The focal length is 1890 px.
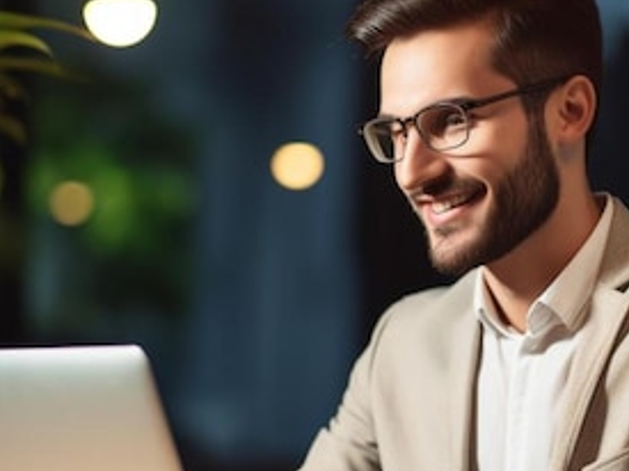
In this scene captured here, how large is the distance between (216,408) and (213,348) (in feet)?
0.45

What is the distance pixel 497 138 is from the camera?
8.75ft

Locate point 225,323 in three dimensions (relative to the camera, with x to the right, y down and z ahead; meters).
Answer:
(-0.20, 0.20, 4.29)

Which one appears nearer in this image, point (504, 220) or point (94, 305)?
point (504, 220)

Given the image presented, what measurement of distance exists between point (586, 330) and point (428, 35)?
0.49 m

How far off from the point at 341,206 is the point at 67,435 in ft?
7.17

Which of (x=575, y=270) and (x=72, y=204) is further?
(x=72, y=204)

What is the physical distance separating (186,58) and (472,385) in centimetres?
197

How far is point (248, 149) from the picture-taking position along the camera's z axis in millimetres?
4236

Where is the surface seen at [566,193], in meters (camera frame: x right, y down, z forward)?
(0.36, -0.06, 2.71)

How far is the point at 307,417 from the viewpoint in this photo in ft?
13.4

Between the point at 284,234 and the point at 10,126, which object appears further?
the point at 284,234

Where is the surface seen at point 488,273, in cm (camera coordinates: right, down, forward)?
(25, 5, 270)

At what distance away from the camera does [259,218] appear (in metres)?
4.20

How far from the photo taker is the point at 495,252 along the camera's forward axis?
8.60 feet

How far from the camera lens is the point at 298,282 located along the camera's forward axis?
410 centimetres

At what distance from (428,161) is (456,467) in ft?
1.42

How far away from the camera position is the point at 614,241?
259 centimetres

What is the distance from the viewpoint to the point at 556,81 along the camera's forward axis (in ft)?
8.97

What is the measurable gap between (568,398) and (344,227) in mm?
1575

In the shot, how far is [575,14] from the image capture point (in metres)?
2.79
